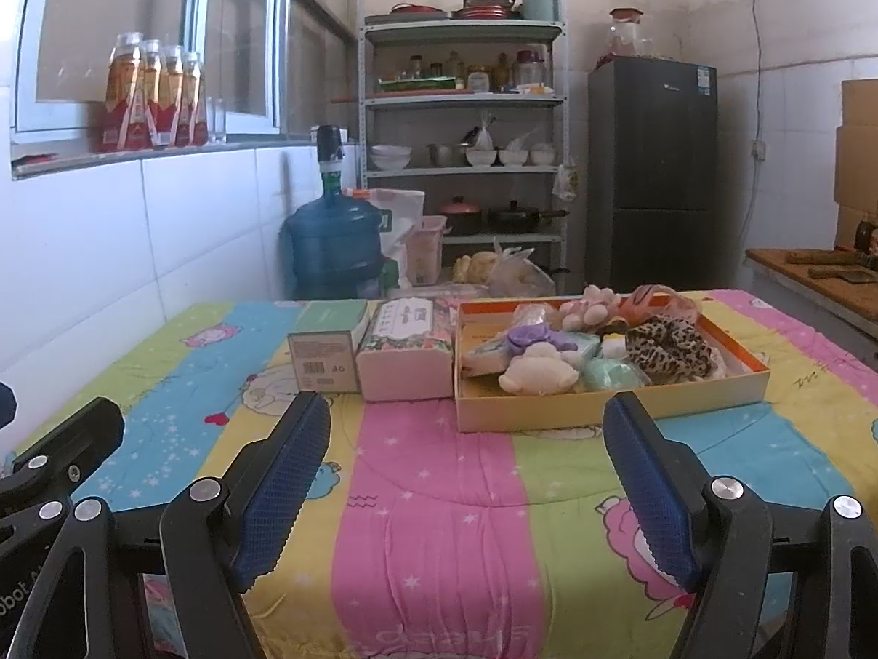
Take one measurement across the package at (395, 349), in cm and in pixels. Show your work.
Physical size ~ 8.3 cm
Edges: (360, 349), (453, 349)
Size in the image = 453 - 360 = 93 px
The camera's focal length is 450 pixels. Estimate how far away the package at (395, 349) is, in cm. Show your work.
Distance = focal length * physical size / size in the image = 450 * 8.3 / 93 = 40.2 cm
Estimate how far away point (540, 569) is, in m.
0.220
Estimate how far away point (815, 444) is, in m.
0.280
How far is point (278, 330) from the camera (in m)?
0.566
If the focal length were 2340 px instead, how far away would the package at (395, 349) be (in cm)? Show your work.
Distance = focal length * physical size / size in the image = 2340 * 8.3 / 93 = 208.8 cm
